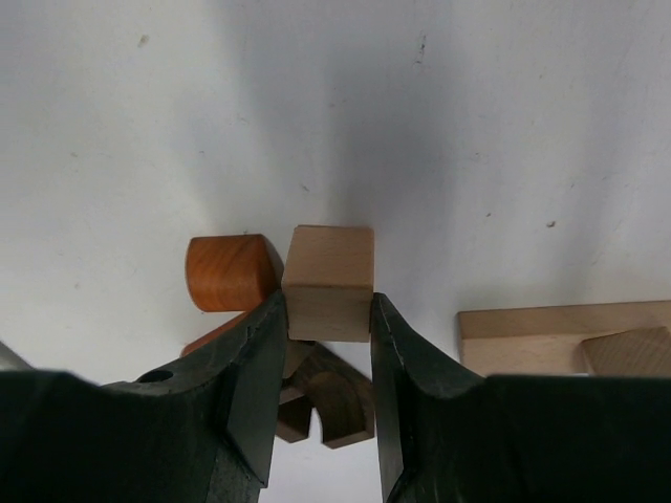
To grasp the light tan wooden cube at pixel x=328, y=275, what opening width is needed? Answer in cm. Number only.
3.0

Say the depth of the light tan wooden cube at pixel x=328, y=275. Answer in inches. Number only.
5.3

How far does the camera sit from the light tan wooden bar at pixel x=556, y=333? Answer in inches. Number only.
6.5

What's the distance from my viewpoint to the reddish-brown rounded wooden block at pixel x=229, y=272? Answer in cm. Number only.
15.4

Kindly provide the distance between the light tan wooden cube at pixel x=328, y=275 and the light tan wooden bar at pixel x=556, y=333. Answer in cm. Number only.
9.8

